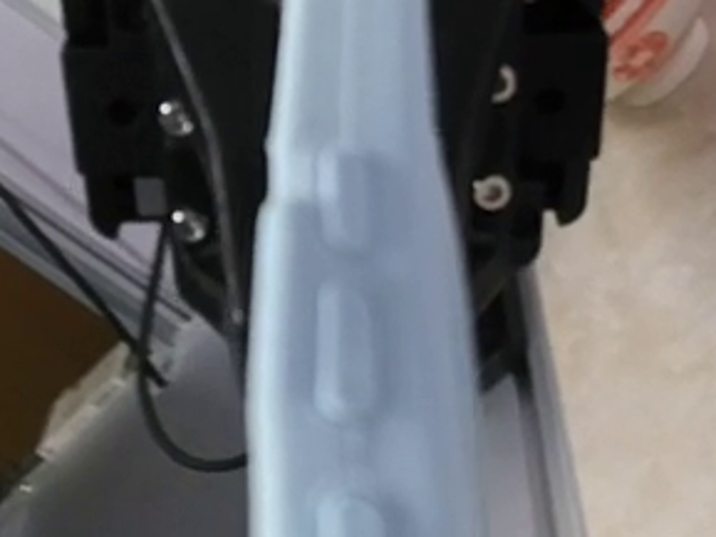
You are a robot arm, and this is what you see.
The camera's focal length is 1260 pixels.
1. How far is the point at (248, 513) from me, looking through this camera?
23.6 in
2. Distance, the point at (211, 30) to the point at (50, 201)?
25.3 in
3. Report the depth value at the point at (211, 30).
7.8 in
